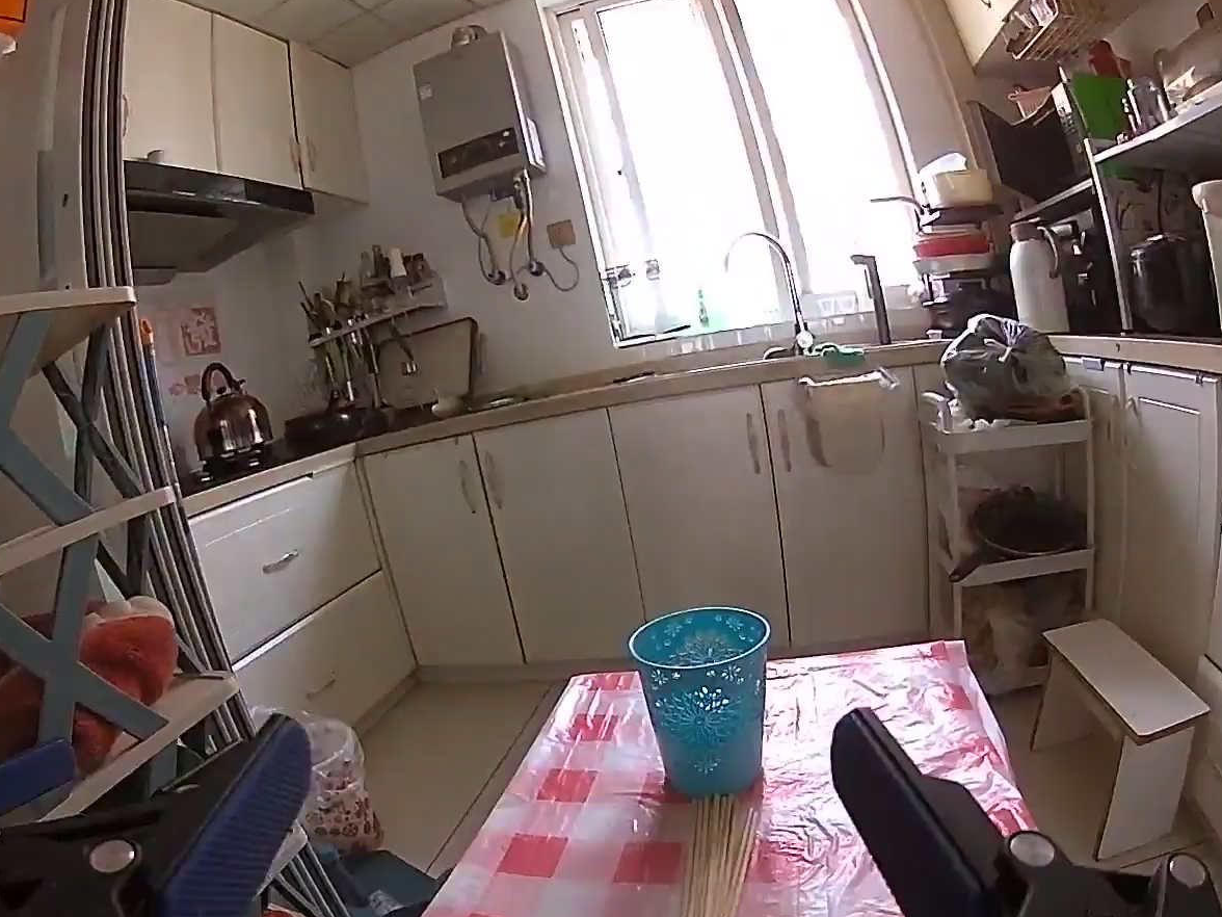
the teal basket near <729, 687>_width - 11 cm.
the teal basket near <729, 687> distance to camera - 54 cm.
